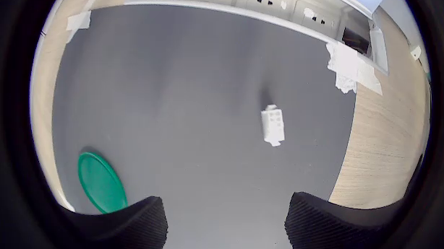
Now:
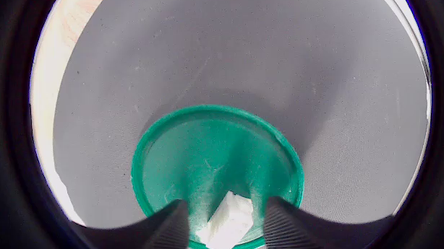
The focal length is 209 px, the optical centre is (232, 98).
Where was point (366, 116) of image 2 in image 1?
[136, 140]
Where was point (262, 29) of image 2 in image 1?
[86, 111]
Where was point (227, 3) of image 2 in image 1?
[77, 101]
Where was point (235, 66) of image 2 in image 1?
[84, 132]
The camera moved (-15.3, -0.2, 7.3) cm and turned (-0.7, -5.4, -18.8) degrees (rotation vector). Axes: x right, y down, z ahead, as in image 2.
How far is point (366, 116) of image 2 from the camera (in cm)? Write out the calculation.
Match in image 1: (136, 140)
Lens distortion: too large to triangulate
Estimated depth ~ 9.1 cm
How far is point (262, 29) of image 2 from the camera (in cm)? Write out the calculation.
Match in image 1: (86, 111)
Lens distortion: too large to triangulate
Estimated depth ~ 9.8 cm
